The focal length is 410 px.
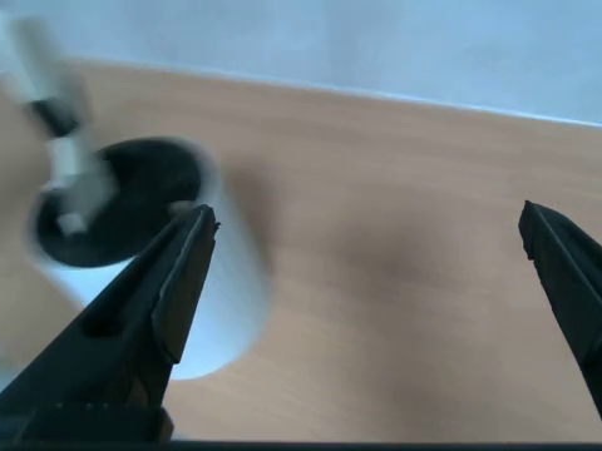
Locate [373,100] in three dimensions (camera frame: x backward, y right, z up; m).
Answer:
(-0.675, 0.122, 0.208)

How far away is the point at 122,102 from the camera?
0.82 m

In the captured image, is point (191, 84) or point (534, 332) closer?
point (534, 332)

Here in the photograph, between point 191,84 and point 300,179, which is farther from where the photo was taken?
point 191,84

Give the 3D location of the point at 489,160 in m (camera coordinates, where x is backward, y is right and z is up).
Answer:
(-0.552, 0.265, 0.091)

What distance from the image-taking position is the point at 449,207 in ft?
1.66

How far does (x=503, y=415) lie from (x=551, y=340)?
0.302ft

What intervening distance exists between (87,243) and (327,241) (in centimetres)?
26.0

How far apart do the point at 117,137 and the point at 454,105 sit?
1.869ft

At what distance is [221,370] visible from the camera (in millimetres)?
411

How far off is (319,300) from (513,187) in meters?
0.30

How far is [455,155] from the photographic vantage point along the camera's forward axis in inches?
22.47

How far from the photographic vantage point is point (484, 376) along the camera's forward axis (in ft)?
1.19

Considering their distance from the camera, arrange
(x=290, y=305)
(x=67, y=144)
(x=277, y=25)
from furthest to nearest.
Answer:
1. (x=277, y=25)
2. (x=290, y=305)
3. (x=67, y=144)

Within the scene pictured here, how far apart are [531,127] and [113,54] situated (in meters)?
0.79

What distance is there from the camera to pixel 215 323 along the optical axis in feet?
1.27

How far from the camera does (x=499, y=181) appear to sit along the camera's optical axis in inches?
20.65

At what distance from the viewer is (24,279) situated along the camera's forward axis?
54.0 centimetres

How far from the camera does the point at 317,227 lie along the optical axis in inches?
20.37

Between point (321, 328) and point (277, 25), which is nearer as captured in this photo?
point (321, 328)

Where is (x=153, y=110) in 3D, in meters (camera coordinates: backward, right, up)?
(-0.779, -0.268, 0.211)

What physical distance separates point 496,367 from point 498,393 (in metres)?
0.03

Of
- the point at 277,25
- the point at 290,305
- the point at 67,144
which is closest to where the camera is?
the point at 67,144
